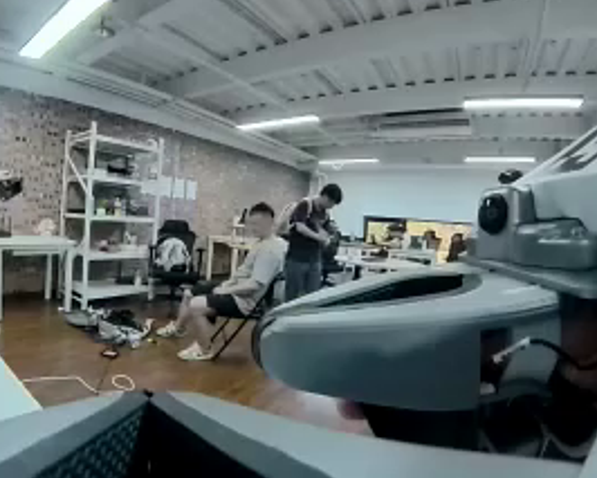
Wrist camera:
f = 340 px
### How far does the camera sit from the point at x=86, y=95? Round it. Answer in a sentence.
From the viewpoint of this photo, the point at x=86, y=95 is 3.1m away.

### Distance from camera to the point at x=57, y=75: does it exceed 5m?
no

### how far away is the point at x=30, y=106 from the camera in this shot
Round it. Answer in a sentence.
The range from the camera to the point at x=30, y=106 is 2.6m.

### Less than 1m from the camera: is that where the point at x=7, y=299 is?
no

### What is the Euclidean distance between the point at x=393, y=99 and the point at x=7, y=299? Round it. Answer in a sentence.
The vector from the point at x=393, y=99 to the point at x=7, y=299 has a length of 5.3m.

### Is the gap between the camera and the point at x=393, y=99 smaller than 2m?
no

### What depth would a depth sensor at the camera report for the point at x=387, y=353? Round it. Answer in a sentence.
The z-distance from the camera to the point at x=387, y=353 is 0.1m.

